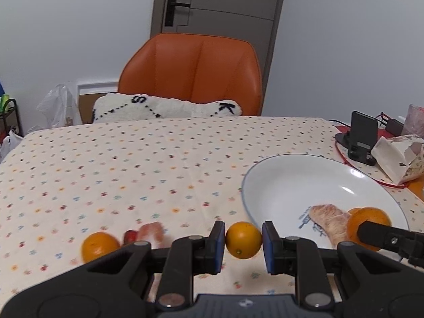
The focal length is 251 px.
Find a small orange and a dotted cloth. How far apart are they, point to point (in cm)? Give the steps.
Small orange: at (244, 239), depth ≈ 14.0 cm
Dotted cloth: at (113, 172), depth ≈ 31.5 cm
Offset across the image ≈ 18.8 cm
Depth offset = 31.5 − 14.0 = 17.5 cm
Distance = √(offset across the image² + depth offset²) = √(18.8² + 17.5²) = 25.7 cm
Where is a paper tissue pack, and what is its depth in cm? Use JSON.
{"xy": [403, 158], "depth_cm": 38.6}
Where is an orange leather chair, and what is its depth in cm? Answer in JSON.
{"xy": [193, 74], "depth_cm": 79.9}
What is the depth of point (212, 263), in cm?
10.0
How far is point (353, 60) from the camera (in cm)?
107.8
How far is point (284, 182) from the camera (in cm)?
33.2
